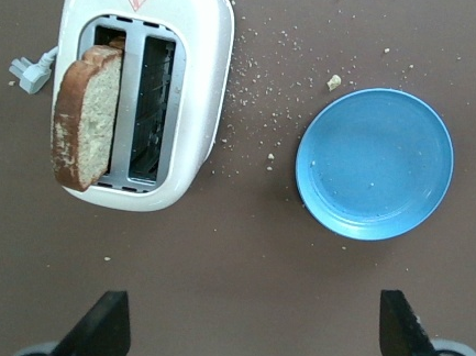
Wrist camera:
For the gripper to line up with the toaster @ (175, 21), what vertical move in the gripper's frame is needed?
up: 0.141 m
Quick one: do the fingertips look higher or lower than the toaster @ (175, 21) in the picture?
lower
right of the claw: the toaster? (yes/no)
no
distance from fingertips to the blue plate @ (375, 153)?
0.404 m
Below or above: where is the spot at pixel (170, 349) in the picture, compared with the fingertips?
below
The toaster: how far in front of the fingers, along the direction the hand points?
0.193 m
